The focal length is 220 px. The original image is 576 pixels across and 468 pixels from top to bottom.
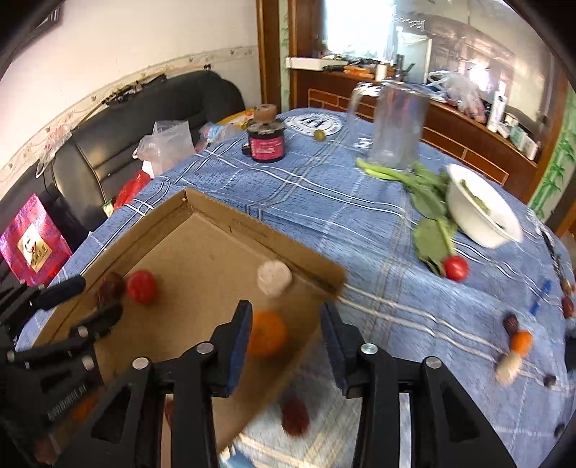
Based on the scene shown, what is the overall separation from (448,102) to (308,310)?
92.6 cm

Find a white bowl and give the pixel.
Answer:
(482, 208)

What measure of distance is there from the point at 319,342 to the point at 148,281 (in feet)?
0.513

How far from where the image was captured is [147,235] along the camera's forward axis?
21.5 cm

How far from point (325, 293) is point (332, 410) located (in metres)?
0.100

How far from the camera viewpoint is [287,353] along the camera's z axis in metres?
0.157

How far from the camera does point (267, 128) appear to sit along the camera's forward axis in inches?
11.62

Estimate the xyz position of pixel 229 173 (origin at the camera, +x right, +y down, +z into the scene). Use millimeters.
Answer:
(-79, -107, 297)

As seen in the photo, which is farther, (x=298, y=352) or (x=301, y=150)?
(x=301, y=150)

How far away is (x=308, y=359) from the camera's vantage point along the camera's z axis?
6.10 inches

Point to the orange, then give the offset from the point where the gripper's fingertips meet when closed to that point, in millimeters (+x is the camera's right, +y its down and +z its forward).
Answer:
(268,338), offset (-11, 23, 8)

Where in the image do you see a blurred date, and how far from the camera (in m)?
[295,418], 0.116 m

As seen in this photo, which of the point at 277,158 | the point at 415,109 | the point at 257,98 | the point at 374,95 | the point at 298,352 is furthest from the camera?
the point at 257,98

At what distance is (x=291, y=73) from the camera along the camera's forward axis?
0.897m

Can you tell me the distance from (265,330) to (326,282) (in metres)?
0.068

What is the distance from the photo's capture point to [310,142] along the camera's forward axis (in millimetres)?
372

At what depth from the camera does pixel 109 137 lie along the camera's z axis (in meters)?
0.650

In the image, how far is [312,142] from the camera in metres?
0.372

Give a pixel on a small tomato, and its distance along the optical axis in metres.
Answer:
(455, 268), 0.177 metres

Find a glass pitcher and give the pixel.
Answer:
(396, 126)

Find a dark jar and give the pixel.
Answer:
(266, 142)

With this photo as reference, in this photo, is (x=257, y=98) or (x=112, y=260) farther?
(x=257, y=98)

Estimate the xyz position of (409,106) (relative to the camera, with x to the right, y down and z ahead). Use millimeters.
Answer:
(171, -194, 221)
